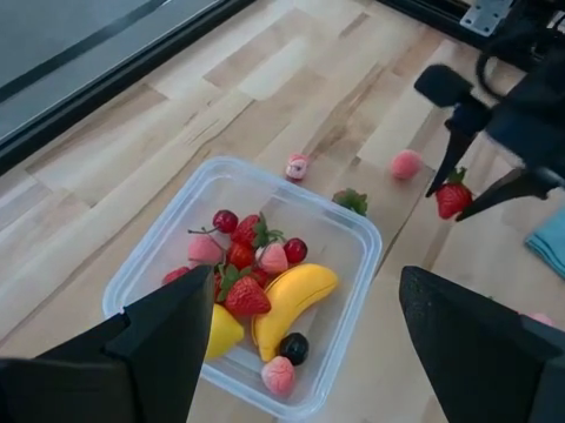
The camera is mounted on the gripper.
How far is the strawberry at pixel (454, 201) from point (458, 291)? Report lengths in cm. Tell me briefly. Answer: Somewhere around 30.9 centimeters.
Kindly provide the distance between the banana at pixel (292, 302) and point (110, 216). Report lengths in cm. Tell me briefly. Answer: Estimated: 21.1 centimeters.
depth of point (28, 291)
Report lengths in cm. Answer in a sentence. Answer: Its depth is about 34.5 centimeters.
